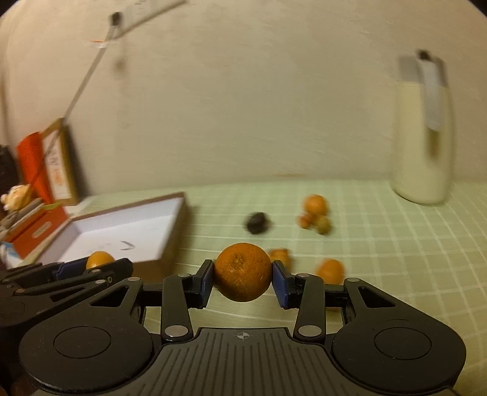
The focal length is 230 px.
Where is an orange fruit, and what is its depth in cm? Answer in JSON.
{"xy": [242, 273], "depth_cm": 12.3}
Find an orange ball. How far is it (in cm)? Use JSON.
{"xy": [100, 257], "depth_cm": 16.8}
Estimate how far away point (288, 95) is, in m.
0.429
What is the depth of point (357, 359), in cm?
4.2
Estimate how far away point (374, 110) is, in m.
0.385
